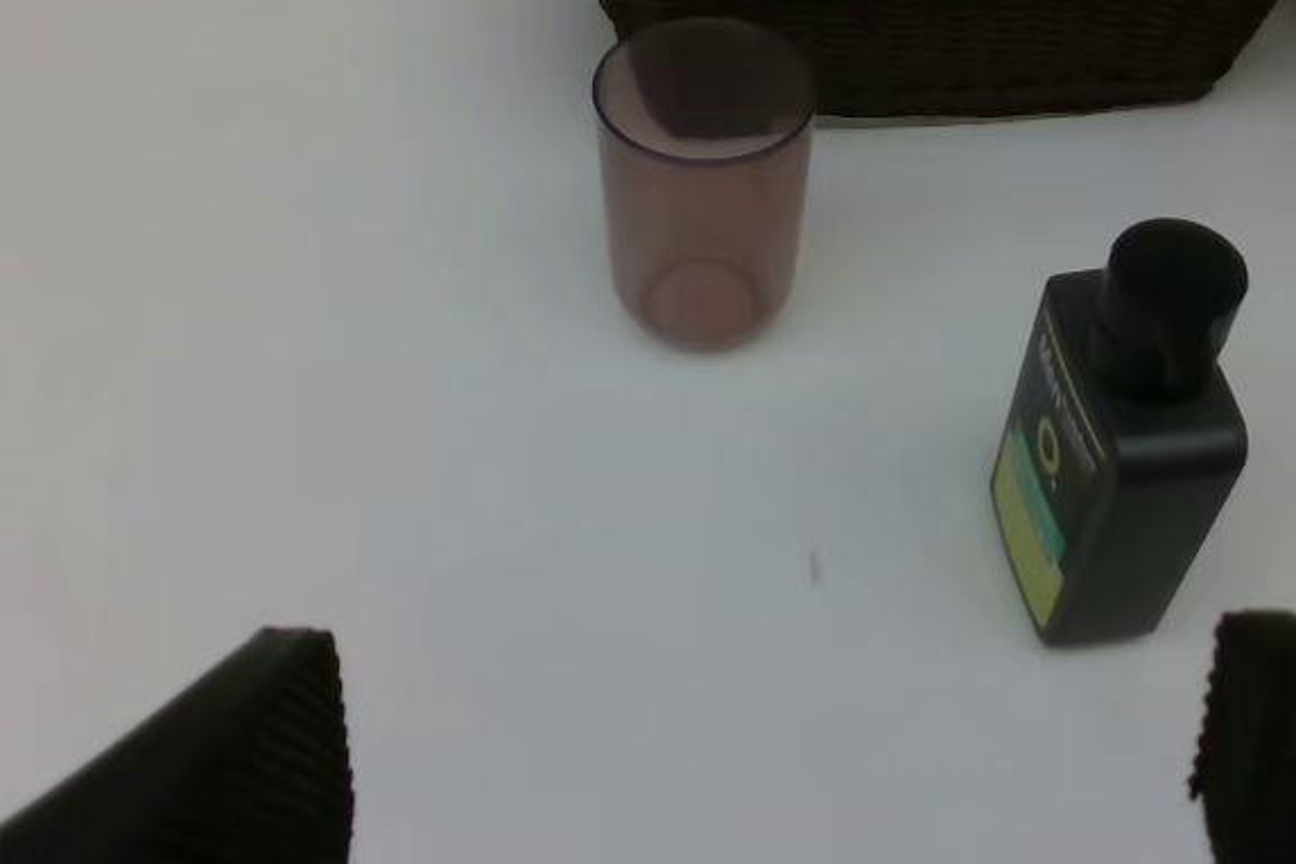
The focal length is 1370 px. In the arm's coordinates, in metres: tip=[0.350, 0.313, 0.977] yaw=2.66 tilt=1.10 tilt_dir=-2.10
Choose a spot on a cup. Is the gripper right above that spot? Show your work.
Cup: at (700, 186)
Spot straight below the gripper: below the image
Gap right in the image ≈ 0.004 m
Gap up in the image ≈ 0.236 m
Image right, in the arm's axes = (cos(yaw), sin(yaw)) = (cos(2.66), sin(2.66)) = (-0.886, 0.463)
Image up, in the arm's axes = (-sin(yaw), cos(yaw)) = (-0.463, -0.886)
Move = gap right · image right + gap up · image up = 0.004 · (-0.886, 0.463) + 0.236 · (-0.463, -0.886) = (-0.113, -0.207) m
Target = tip + move = (0.350, 0.313) + (-0.113, -0.207) = (0.237, 0.106) m
Distance to move = √((-0.113)² + (-0.207)²) = 0.236 m
Lined up (within 0.02 m)? 0.236 ≥ 0.02, so no
